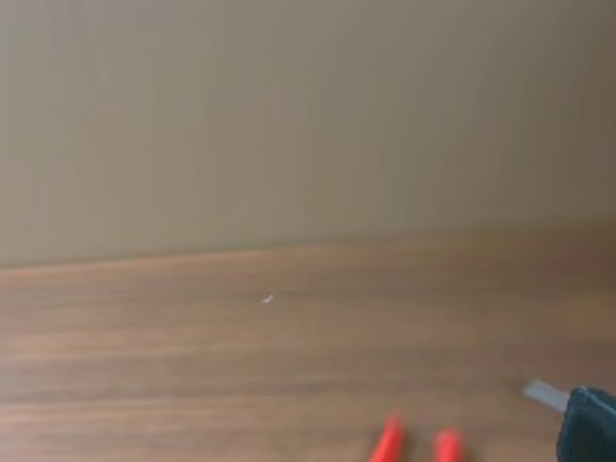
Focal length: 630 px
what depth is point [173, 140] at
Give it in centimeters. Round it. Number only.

61

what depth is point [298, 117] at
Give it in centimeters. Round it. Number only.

60

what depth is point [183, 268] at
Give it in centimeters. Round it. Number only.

62

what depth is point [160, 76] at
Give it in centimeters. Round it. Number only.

58

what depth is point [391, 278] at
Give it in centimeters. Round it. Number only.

57

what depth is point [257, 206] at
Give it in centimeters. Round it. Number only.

64

